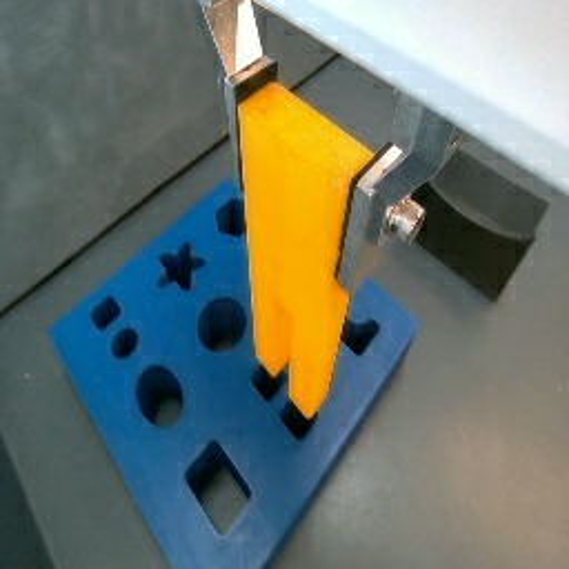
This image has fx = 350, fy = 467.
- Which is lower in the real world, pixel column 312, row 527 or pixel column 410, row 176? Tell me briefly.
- The one that's lower is pixel column 312, row 527.
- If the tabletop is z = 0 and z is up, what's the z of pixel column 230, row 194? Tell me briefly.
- Pixel column 230, row 194 is 4.7 cm above the tabletop.
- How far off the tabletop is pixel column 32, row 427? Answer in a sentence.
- Measured up from the tabletop, pixel column 32, row 427 is at 0.0 cm.
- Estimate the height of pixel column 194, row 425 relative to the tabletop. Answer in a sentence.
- Relative to the tabletop, the height of pixel column 194, row 425 is 4.8 cm.
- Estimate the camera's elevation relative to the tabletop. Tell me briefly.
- The lens's height over the tabletop is 29.8 cm.
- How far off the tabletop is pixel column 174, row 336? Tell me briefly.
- Pixel column 174, row 336 is 4.8 cm above the tabletop.
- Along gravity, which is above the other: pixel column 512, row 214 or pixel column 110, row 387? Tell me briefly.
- The one that's higher is pixel column 110, row 387.
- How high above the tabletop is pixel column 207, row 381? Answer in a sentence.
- Relative to the tabletop, the height of pixel column 207, row 381 is 4.8 cm.
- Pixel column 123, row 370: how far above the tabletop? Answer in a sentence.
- Relative to the tabletop, the height of pixel column 123, row 370 is 4.8 cm.
